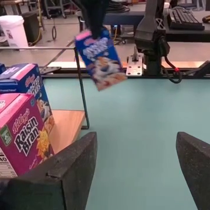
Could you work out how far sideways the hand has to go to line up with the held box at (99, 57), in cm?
5 centimeters to the left

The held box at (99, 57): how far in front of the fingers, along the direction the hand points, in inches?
12 inches

